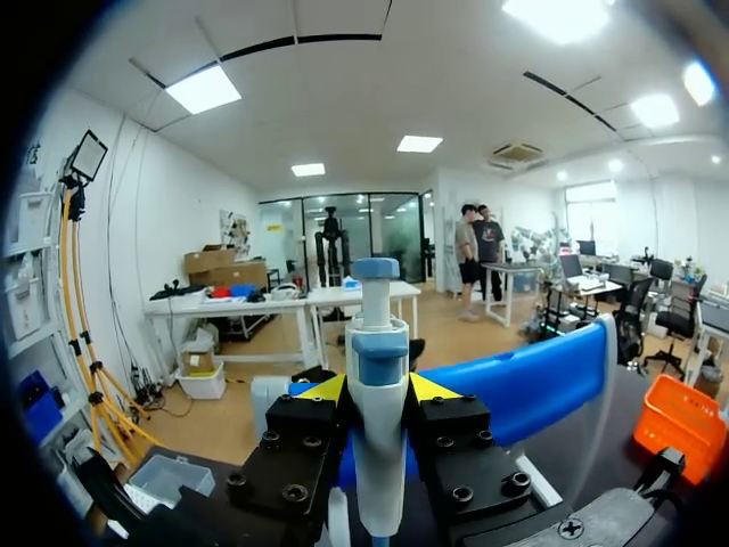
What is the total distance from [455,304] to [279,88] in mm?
3902

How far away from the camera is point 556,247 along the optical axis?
2327mm

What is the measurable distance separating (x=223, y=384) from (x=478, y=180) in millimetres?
5352

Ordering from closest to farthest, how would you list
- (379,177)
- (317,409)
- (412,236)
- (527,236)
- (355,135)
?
(317,409)
(527,236)
(355,135)
(379,177)
(412,236)

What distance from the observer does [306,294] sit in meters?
1.713

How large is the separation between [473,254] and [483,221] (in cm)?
56.5

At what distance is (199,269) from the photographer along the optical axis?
2.330 metres

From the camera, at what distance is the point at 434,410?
8.1 centimetres

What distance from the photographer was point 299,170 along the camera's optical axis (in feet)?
13.283

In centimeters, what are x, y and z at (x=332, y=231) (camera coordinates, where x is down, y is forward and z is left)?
(-66.5, 292.3, 55.1)

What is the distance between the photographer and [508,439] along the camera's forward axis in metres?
0.123

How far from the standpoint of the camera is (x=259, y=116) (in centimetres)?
195.9

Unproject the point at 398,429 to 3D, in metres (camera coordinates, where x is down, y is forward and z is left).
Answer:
(0.068, 0.101, -0.010)

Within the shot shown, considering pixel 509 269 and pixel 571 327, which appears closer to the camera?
pixel 571 327

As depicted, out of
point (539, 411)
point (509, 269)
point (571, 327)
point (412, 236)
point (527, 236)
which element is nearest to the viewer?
point (539, 411)

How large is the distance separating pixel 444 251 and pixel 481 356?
289.0cm

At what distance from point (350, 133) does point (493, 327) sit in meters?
3.166

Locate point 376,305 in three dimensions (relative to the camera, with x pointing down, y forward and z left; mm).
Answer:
(9, 103, 0)

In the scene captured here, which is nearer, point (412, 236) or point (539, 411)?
point (539, 411)

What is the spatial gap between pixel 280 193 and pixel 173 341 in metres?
4.372

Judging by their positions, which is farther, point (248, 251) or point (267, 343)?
point (248, 251)

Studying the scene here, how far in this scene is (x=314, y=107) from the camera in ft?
6.654

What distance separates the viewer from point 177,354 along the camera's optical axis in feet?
6.018
